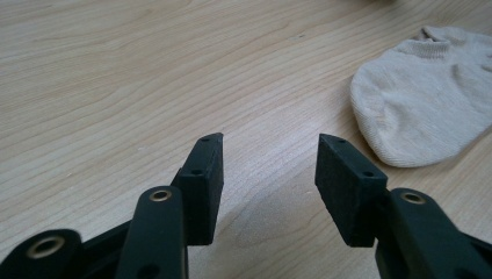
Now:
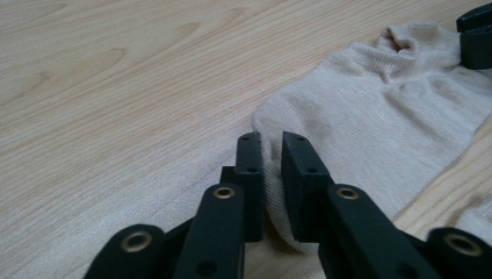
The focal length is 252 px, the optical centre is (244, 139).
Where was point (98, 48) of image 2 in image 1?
out of view
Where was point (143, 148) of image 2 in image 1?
[213, 34]
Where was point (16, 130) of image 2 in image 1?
[143, 29]
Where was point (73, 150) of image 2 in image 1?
[176, 35]
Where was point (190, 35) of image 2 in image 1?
out of view
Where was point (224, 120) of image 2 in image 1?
[255, 24]
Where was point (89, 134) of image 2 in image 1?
[182, 30]
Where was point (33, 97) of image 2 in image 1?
[146, 17]
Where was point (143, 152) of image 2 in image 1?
[213, 36]
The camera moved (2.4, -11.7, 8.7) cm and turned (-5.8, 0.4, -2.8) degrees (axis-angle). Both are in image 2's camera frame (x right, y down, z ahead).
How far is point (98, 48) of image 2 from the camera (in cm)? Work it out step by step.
Same point in image 1: out of view, so can't triangulate
Depth ≈ 15.1 cm
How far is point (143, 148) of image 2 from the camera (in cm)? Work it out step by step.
Same point in image 1: (213, 34)
Lens distortion: small
With the camera's turn undone = (213, 34) rotated by (5.8, -0.4, 2.8) degrees = (216, 1)
Parallax in y = 1 - 148 = -147 px
Pixels from centre = 1 - 139 = -138 px
Depth = (focal length * move down - pixels from centre * move ahead) / parallax = (252 * (-11.7) - (-138) * 8.7) / (-147) = (-2948.4 - (-1200.6)) / (-147) = -1747.8 / (-147) = 11.9 cm
